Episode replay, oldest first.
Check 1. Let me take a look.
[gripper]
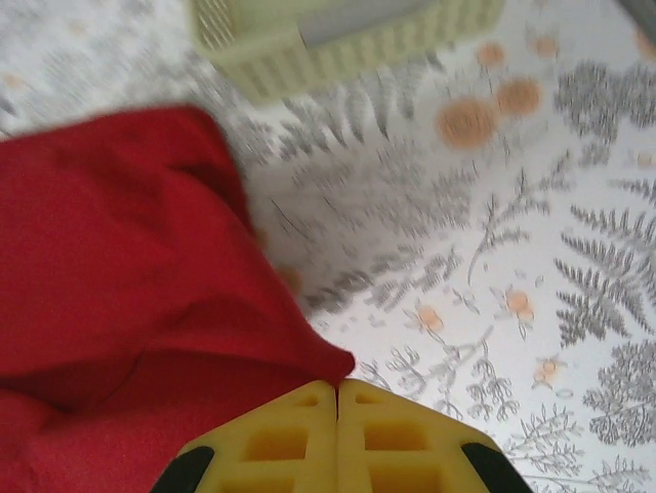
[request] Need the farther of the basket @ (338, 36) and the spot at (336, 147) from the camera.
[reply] That's the spot at (336, 147).
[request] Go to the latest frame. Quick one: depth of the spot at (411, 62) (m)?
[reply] That's 0.302 meters.
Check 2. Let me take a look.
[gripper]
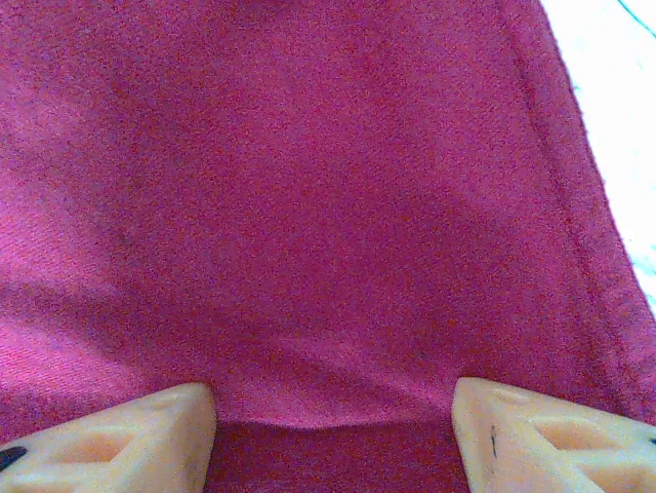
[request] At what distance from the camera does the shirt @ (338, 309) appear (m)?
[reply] Looks like 0.085 meters.
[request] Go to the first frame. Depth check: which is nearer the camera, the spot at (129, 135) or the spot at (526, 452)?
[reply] The spot at (526, 452), I think.
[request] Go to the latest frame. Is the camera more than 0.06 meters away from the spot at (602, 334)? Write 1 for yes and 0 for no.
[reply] 1
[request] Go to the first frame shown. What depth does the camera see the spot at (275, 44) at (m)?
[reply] About 0.233 meters from the camera.
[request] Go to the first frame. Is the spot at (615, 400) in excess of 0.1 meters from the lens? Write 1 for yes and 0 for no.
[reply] 1
